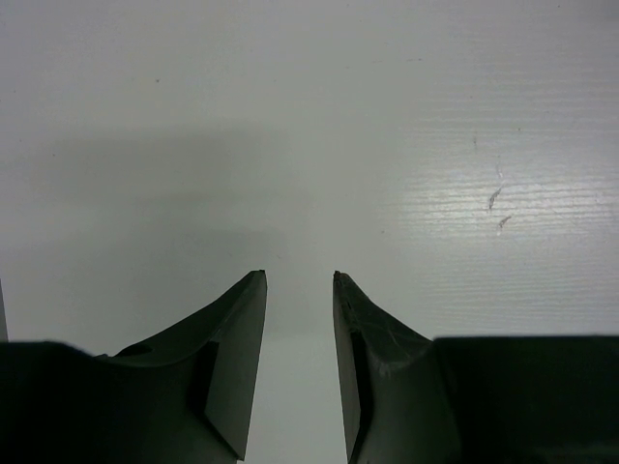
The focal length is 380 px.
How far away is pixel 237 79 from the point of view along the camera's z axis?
0.800 ft

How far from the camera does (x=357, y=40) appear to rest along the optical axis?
235mm

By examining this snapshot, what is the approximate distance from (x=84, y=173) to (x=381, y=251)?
0.210 meters

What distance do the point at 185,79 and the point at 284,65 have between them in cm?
6.6

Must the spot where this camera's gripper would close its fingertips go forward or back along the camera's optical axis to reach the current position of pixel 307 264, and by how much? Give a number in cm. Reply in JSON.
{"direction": "forward", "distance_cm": 10.5}

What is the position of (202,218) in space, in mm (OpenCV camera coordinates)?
(-75, -9, 256)

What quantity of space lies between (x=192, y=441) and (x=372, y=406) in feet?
0.115

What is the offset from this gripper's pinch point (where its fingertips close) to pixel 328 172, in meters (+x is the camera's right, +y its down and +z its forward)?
(0.017, -0.057, 0.096)

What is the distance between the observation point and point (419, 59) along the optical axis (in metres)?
0.233

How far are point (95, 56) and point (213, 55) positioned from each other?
0.265ft

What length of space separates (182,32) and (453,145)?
188mm

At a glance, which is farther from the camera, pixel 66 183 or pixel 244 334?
pixel 66 183

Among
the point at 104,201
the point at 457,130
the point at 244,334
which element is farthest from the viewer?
the point at 104,201

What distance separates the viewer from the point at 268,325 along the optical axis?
261mm

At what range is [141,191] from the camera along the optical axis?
258 millimetres

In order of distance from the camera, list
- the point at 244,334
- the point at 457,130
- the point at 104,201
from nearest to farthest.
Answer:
the point at 244,334
the point at 457,130
the point at 104,201

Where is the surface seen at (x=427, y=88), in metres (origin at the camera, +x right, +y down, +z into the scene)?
(0.071, -0.090, 0.235)

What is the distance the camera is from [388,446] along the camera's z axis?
63 millimetres

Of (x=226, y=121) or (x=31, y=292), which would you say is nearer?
(x=226, y=121)

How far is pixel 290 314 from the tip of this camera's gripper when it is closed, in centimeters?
11.6

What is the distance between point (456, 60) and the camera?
0.231m

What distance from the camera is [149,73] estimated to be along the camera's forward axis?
0.248 m

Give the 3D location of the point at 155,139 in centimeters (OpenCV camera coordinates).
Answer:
(-10.6, -6.2, 25.3)

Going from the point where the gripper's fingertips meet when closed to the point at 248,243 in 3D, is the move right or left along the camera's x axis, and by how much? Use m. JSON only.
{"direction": "left", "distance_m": 0.037}

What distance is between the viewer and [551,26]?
0.225m

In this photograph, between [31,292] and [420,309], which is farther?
[31,292]

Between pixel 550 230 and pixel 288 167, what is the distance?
0.172 meters
